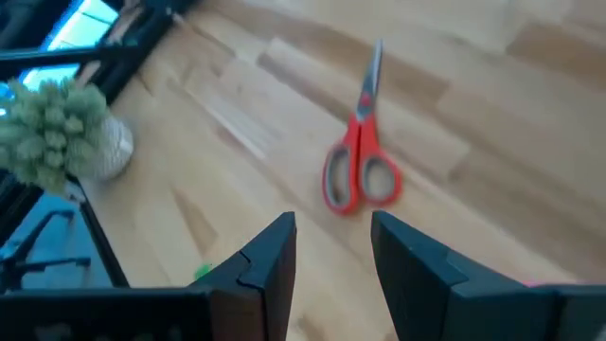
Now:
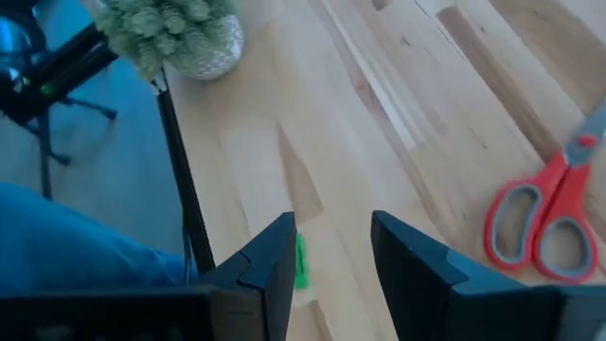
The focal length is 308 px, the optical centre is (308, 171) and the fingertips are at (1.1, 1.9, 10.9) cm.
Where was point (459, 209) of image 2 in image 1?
[309, 186]
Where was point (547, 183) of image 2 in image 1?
[351, 139]
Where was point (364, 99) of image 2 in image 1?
[225, 141]
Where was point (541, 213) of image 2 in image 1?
[354, 161]
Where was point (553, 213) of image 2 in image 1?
[362, 158]
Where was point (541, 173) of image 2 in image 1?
[346, 134]
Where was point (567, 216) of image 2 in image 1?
[371, 155]
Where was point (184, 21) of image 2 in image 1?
[63, 135]
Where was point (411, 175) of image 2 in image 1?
[270, 178]
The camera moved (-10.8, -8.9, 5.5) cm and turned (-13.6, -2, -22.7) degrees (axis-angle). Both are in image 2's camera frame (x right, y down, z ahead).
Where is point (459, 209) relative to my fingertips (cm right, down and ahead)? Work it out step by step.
In image 1: (309, 186)
Lens distortion: small
With the camera's turn undone = (309, 186) rotated by (13.6, 2, 22.7) degrees = (328, 115)
Shift in x = 328 - 459 = -131 px
Pixels from centre = 328 - 308 = 20 px
Depth = (focal length * move right - pixels from centre * move ahead) / shift = (308 * (-10.8) - 20 * 5.5) / (-131) = (-3326.4 - 110) / (-131) = -3436.4 / (-131) = 26.2 cm
Right of the camera = (x - centre x) * depth / focal length = (459 - 308) * 26.2 / 308 = 12.8 cm
Down from the camera = (y - centre y) * depth / focal length = (209 - 171) * 26.2 / 308 = 3.2 cm
Offset = (right, down, depth) - fingertips = (12.8, 3.2, 26.2) - (1.1, 1.9, 10.9) = (11.7, 1.3, 15.3) cm
Between the fingers? no
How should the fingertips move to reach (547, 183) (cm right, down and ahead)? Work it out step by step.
In image 1: (351, 139)
Lens distortion: small
With the camera's turn undone = (351, 139) rotated by (13.6, 2, 22.7) degrees = (388, 86)
Shift in x = 388 - 547 = -159 px
Pixels from centre = 388 - 308 = 80 px
Depth = (focal length * move right - pixels from centre * move ahead) / shift = (308 * (-10.8) - 80 * 5.5) / (-159) = (-3326.4 - 440) / (-159) = -3766.4 / (-159) = 23.7 cm
Right of the camera: about 18.6 cm
Down from the camera: about 0.9 cm
Offset = (right, down, depth) - fingertips = (18.6, 0.9, 23.7) - (1.1, 1.9, 10.9) = (17.5, -1.0, 12.8) cm
Between the fingers? no
